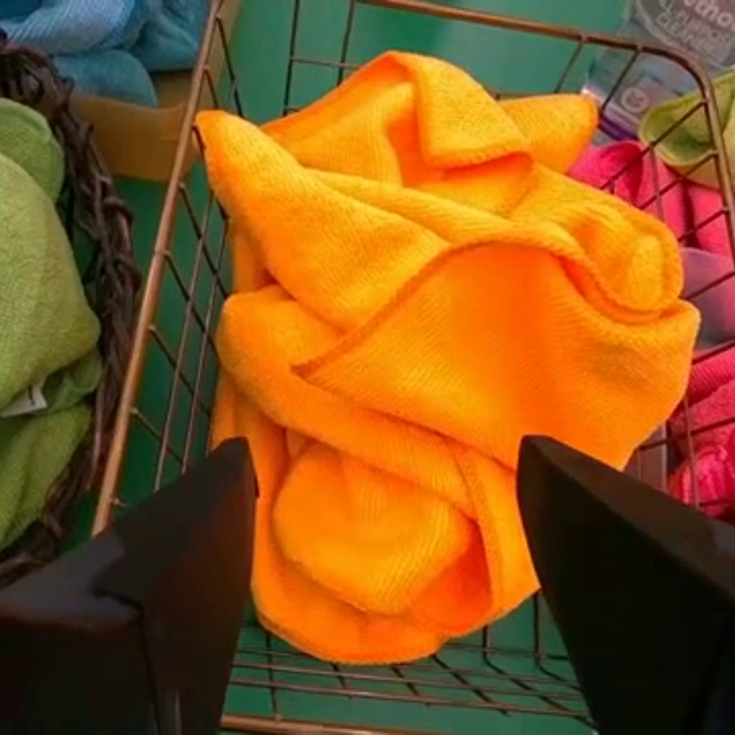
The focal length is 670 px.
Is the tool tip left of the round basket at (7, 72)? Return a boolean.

False

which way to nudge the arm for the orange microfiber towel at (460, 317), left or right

Right

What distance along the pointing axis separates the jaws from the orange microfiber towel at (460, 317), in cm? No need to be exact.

11 cm

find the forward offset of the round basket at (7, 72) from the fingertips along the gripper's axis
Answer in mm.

204 mm

